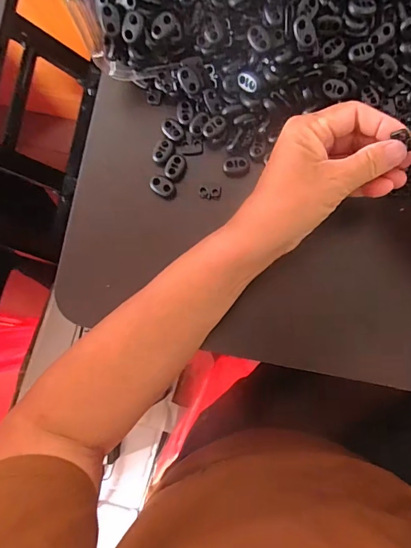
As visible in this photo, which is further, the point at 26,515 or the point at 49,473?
the point at 49,473

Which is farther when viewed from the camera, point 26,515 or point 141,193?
point 141,193

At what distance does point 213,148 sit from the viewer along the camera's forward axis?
0.365 metres

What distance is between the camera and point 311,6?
1.048ft

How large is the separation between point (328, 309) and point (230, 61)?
22.8 cm

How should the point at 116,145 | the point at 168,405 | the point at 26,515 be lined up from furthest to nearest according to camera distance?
the point at 168,405 > the point at 116,145 > the point at 26,515

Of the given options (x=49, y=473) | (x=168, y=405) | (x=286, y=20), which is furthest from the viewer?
(x=168, y=405)

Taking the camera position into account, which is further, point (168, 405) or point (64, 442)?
point (168, 405)

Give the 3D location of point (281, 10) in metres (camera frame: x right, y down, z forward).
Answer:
(0.061, -0.196, 0.322)

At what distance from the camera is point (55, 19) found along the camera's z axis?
63.8 cm

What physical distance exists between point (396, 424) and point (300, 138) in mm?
389

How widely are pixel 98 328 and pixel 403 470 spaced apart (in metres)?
0.410

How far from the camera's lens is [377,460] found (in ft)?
1.524

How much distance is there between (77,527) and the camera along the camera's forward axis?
0.784 ft

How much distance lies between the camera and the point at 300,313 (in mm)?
377

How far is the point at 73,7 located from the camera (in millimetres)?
314

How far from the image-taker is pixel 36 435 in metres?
0.279

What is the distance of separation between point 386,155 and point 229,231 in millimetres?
118

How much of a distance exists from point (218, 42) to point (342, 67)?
101mm

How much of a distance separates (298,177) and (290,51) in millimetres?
127

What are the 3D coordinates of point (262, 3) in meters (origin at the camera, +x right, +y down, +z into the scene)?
(0.046, -0.201, 0.325)

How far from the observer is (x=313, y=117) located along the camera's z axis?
27.5 centimetres

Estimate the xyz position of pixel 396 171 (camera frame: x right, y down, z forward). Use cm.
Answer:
(13.7, -7.1, 27.7)
